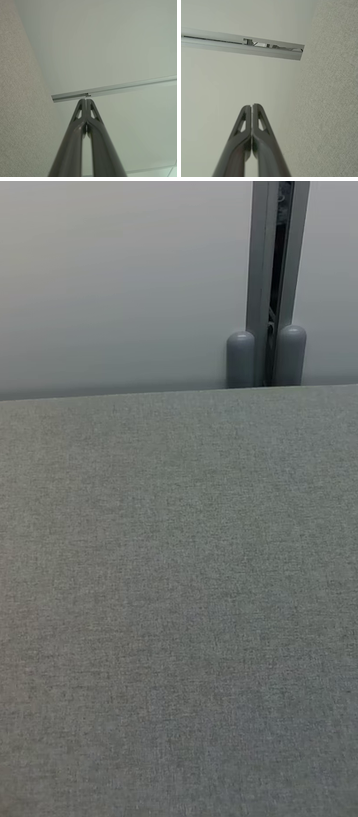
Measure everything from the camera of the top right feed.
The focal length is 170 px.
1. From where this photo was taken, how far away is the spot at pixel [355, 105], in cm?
19.4cm.
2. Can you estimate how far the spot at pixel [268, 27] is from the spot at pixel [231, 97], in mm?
335mm.
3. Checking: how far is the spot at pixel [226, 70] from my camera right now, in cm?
69.9cm.
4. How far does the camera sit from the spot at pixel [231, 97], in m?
0.750m.
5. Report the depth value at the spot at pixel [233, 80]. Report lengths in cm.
72.1cm.
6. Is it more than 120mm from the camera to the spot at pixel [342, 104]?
Yep.
